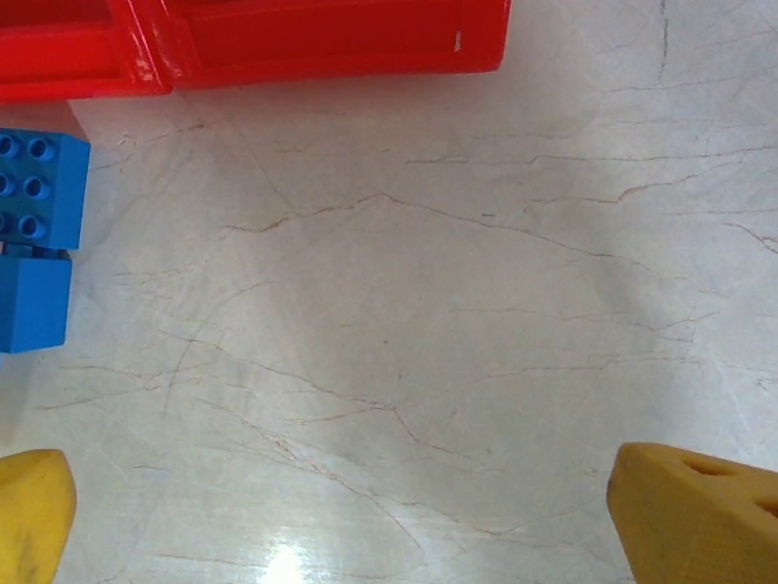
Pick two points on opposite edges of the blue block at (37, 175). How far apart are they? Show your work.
Physical size ≈ 4.6 cm
Edge pixels: (30, 244), (43, 132)
Size in pixels = √((43 − 30)² + (244 − 132)²) = 113 px
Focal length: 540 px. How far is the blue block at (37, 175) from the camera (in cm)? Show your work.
Depth = focal length × physical size / size in pixels = 540 × 4.6 / 113 = 22.0 cm
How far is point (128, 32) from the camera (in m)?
0.185
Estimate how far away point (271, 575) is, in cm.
22.5
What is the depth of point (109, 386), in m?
0.238
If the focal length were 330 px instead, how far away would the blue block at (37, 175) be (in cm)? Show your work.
Depth = focal length × physical size / size in pixels = 330 × 4.6 / 113 = 13.4 cm
